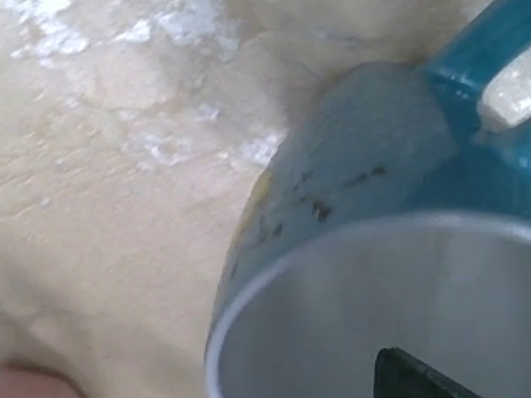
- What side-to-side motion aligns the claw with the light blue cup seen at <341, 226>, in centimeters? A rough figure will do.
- 3 cm to the right
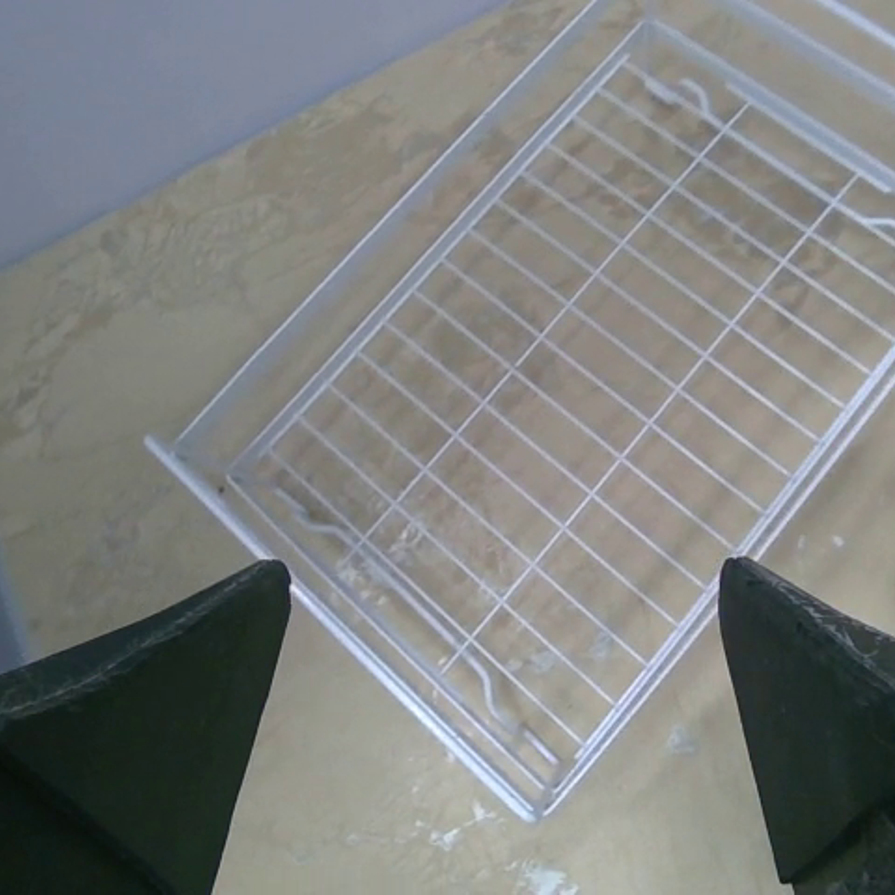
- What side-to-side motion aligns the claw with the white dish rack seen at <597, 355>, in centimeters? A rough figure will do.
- 5 cm to the right
